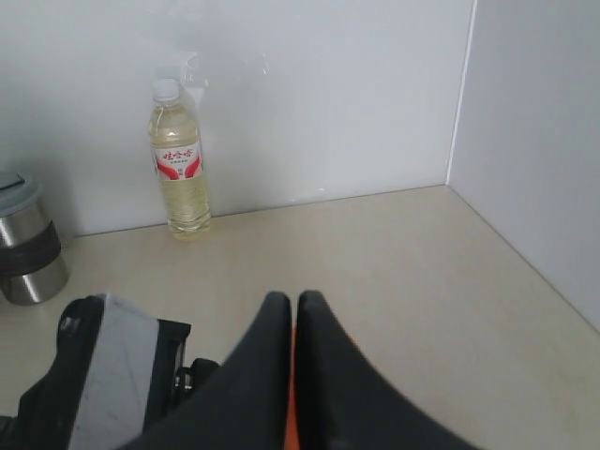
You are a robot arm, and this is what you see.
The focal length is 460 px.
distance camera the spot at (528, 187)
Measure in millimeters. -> 574 mm.
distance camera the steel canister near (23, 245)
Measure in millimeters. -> 505 mm.
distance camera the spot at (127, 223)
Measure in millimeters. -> 672 mm.
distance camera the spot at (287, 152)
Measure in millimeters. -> 676 mm.
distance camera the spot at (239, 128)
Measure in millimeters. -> 641 mm.
